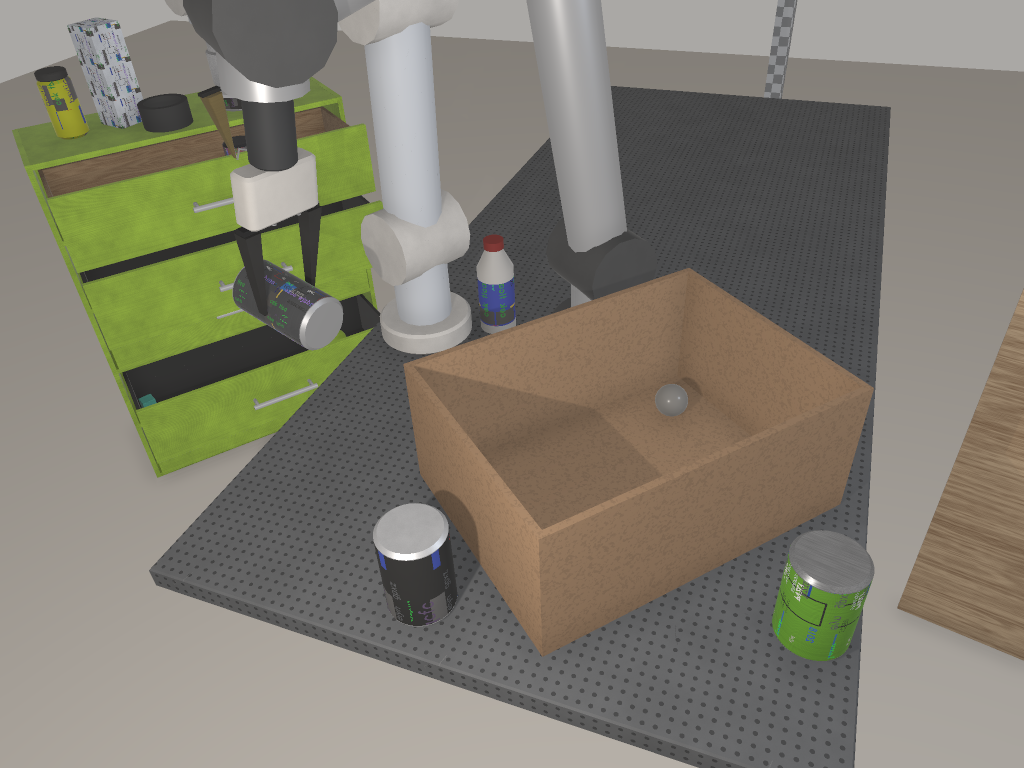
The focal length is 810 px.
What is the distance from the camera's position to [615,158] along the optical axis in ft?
3.37

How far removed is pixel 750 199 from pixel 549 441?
2.682 feet

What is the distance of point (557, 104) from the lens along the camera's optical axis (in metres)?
0.96

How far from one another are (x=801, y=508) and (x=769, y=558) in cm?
6.8

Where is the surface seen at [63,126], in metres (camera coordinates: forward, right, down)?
(1.635, -0.911, -0.523)

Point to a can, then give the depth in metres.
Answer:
[292, 307], 0.895 metres

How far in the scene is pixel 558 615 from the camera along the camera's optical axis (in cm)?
76.4

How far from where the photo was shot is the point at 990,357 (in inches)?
90.65

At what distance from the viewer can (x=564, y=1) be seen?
87.7 cm

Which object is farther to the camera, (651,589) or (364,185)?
(364,185)

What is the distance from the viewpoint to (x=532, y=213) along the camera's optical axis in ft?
5.17

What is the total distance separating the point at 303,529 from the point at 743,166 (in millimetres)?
1242

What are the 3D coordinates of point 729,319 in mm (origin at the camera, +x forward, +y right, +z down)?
(991, 268, -79)

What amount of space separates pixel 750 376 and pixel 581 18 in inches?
18.17

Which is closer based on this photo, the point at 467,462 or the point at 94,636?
the point at 467,462

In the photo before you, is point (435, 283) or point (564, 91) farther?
point (435, 283)

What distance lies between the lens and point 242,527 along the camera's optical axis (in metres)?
0.94

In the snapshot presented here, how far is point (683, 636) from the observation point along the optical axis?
801mm
